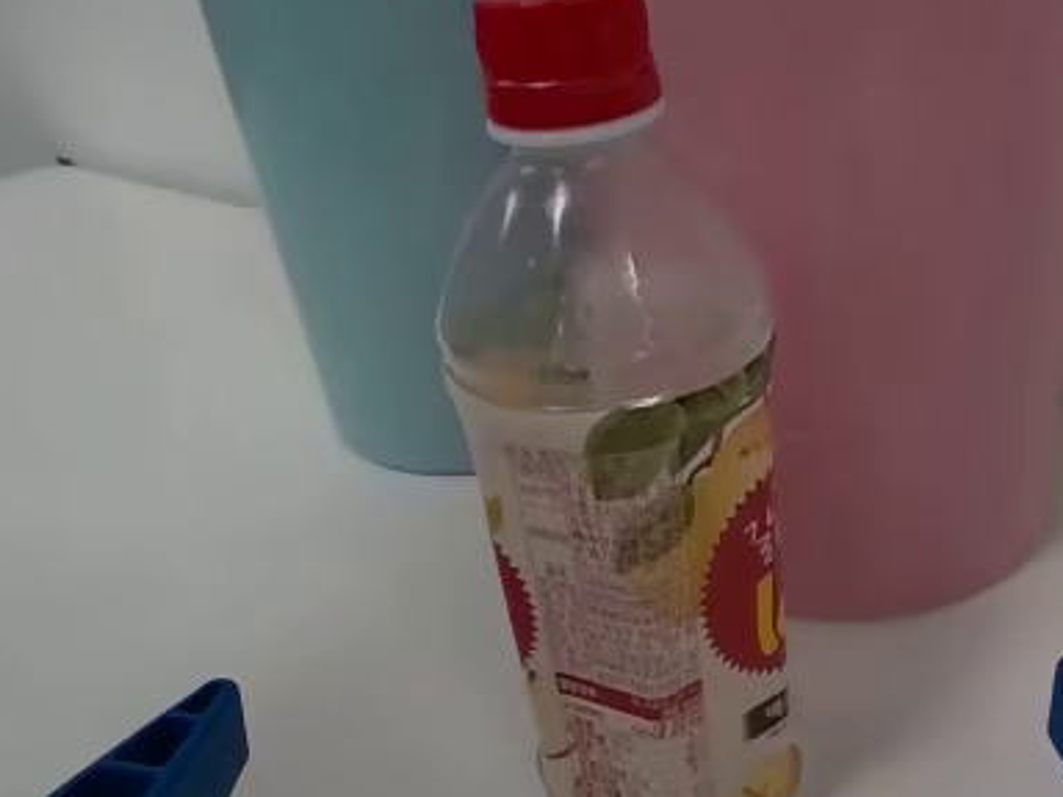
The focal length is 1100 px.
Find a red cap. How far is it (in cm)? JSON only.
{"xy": [568, 56], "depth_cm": 18.1}
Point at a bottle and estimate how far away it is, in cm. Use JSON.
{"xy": [632, 469], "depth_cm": 20.3}
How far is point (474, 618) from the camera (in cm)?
36.1
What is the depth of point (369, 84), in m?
0.351
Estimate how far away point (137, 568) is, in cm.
40.5
